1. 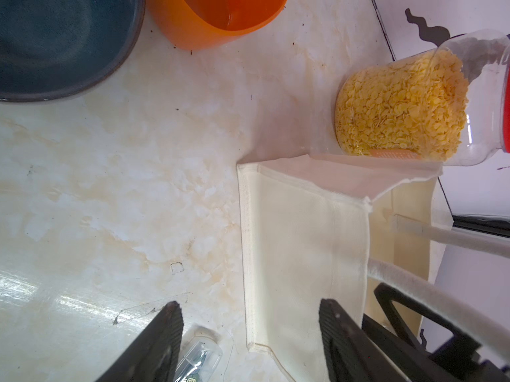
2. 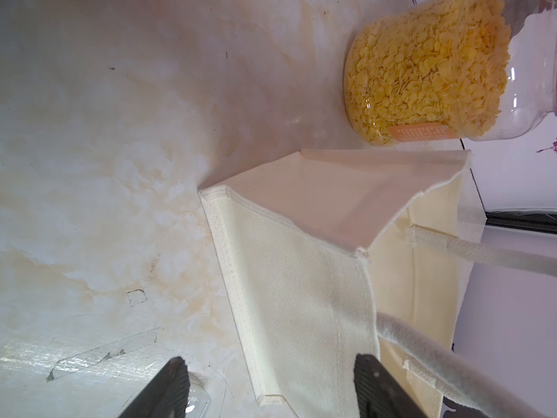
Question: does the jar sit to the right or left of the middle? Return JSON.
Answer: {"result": "right"}

